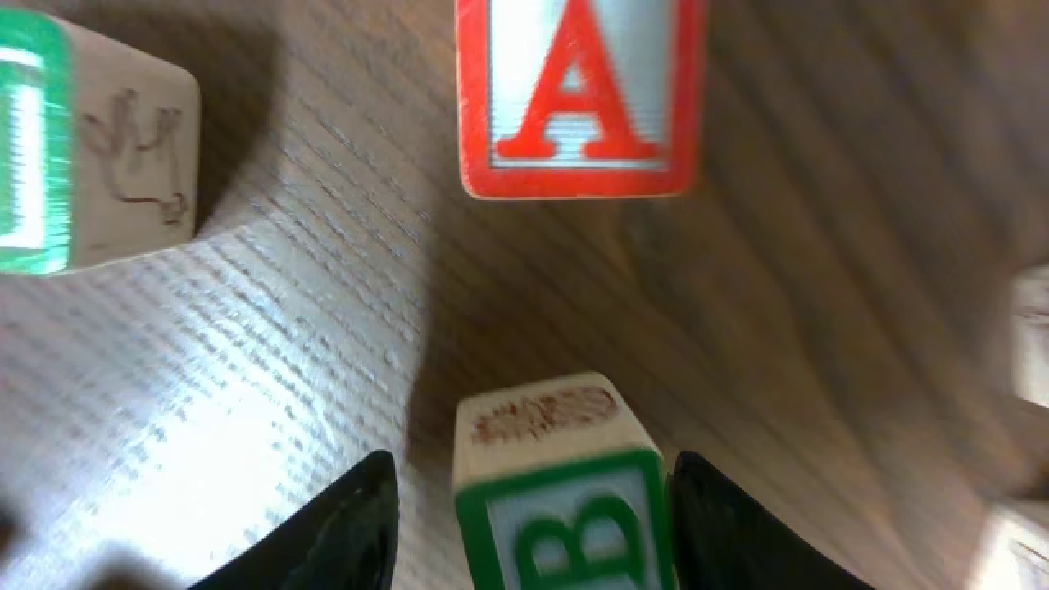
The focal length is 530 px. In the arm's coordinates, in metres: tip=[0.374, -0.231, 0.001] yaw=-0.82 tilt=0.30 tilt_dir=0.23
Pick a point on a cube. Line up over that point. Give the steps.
Cube: pixel (559, 472)
Where the gripper would land: (522, 483)
Error right in the image: about 0.003 m
Error up in the image: about 0.014 m
Image right, in the arm's axes = (cos(yaw), sin(yaw)) = (cos(-0.82), sin(-0.82)) = (0.682, -0.731)
Image up, in the arm's axes = (-sin(yaw), cos(yaw)) = (0.731, 0.682)
Move = error right * image right + error up * image up = 0.003 * (0.682, -0.731) + 0.014 * (0.731, 0.682) = (0.012, 0.007) m
New position = tip + move = (0.374, -0.231) + (0.012, 0.007) = (0.386, -0.224) m
Distance to move = sqrt(0.012^2 + 0.007^2) = 0.014 m
Lined up to begin with (within 0.02 m)? 0.014 < 0.02, so yes
